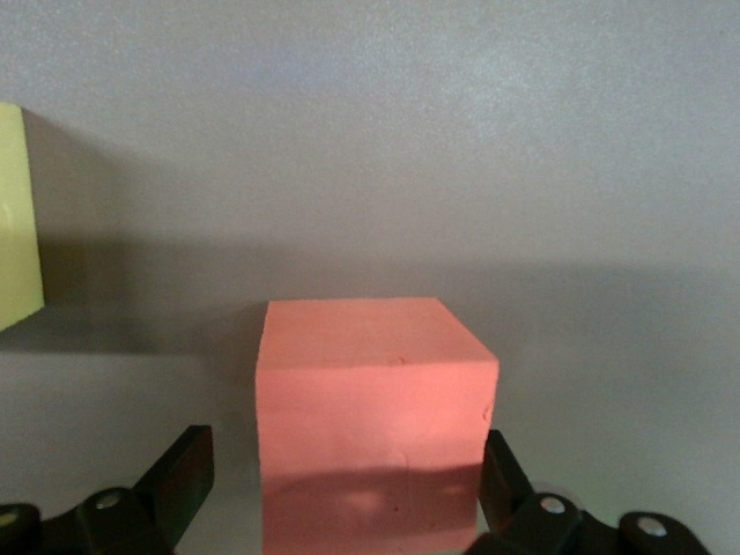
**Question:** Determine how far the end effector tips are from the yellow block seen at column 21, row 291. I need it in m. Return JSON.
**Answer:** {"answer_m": 0.117}

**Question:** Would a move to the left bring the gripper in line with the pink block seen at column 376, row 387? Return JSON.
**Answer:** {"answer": false}

